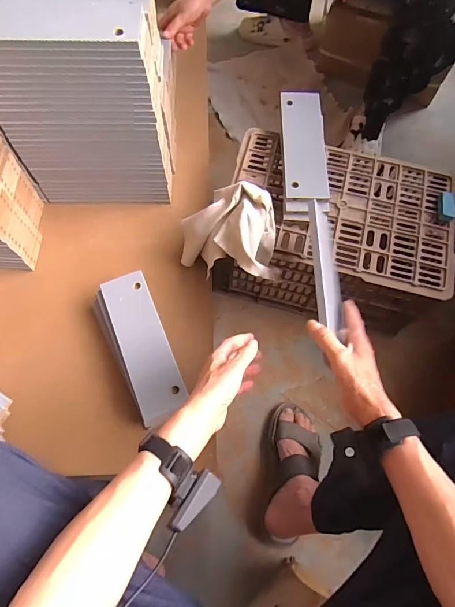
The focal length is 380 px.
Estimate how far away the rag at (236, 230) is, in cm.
72.6
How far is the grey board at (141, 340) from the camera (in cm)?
67.6
